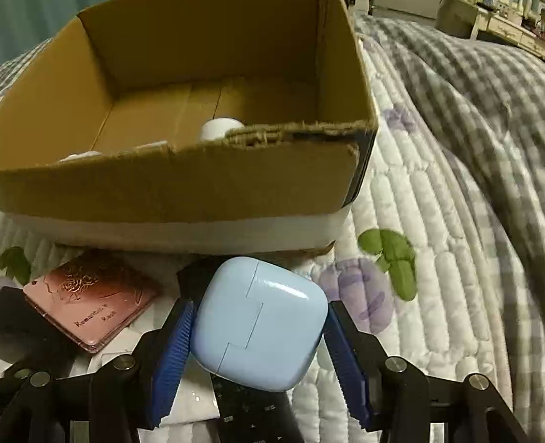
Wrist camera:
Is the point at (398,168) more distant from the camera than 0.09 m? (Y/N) Y
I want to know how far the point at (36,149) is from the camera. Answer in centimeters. 16.9
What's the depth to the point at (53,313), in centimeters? 12.6
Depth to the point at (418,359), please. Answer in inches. 5.2
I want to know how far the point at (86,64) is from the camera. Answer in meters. 0.212
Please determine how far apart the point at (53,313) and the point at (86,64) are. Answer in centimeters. 22.5
